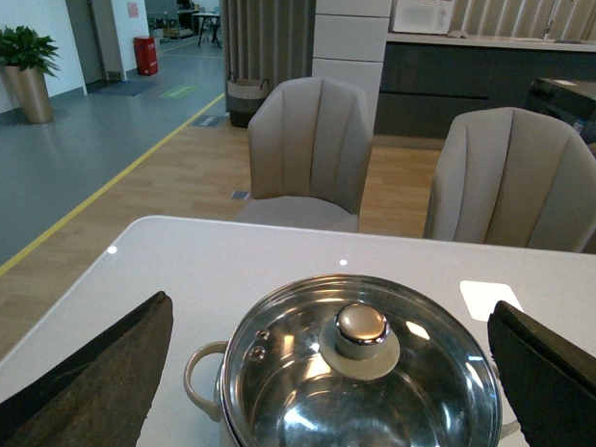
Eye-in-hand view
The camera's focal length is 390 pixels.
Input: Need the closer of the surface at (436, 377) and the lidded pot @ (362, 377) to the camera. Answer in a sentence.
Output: Between the surface at (436, 377) and the lidded pot @ (362, 377), the one that comes first in depth is the lidded pot @ (362, 377).
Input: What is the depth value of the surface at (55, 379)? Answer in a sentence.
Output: From where the picture was taken, the surface at (55, 379) is about 2.6 inches away.
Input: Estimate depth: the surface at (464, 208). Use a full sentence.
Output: The distance between the camera and the surface at (464, 208) comes out to 45.9 inches.
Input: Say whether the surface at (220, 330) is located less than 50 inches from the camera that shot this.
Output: yes
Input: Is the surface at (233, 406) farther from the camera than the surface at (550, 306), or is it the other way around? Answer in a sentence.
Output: Depth comparison of the surface at (233, 406) and the surface at (550, 306): the farther is the surface at (550, 306).
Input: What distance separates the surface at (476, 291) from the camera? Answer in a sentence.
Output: In this image, the depth of the surface at (476, 291) is roughly 26.5 inches.
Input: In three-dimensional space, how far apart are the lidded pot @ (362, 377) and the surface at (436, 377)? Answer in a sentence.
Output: The distance from the lidded pot @ (362, 377) to the surface at (436, 377) is 3.8 inches.
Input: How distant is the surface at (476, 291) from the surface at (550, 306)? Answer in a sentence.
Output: Taking depth into account, the surface at (550, 306) and the surface at (476, 291) are 4.7 inches apart.
